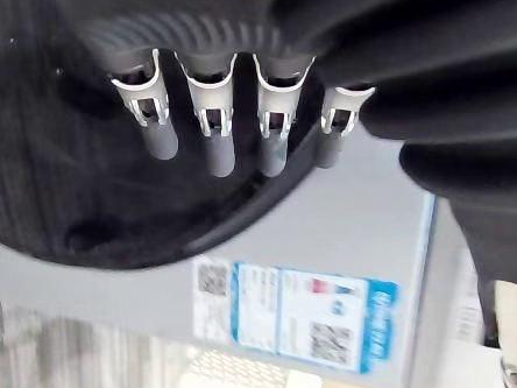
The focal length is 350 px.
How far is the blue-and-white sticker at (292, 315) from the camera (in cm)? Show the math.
True size ≈ 14.8 cm
Edge pixels: (194, 303), (394, 329)
Size in pixels = √((394 − 194)² + (329 − 303)²) = 202 px
Depth = focal length × true size ÷ size in pixels = 350 × 14.8 ÷ 202 = 25.6 cm
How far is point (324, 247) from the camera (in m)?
0.244
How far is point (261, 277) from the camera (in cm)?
26.0
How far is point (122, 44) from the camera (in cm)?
7.5
